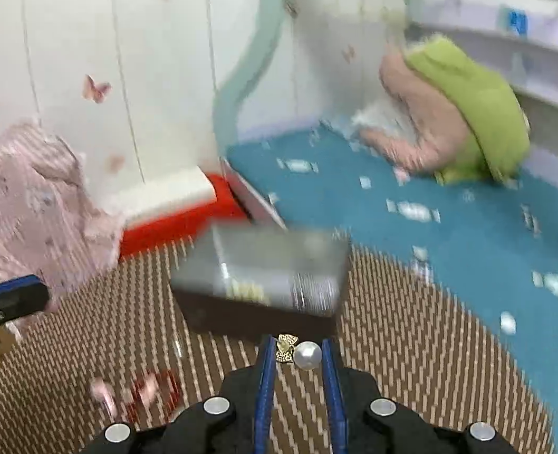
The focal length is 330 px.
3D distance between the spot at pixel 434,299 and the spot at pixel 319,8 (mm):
1553
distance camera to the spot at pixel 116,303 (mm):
341
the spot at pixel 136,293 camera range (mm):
353
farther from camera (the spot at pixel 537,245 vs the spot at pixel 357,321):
spot at pixel 537,245
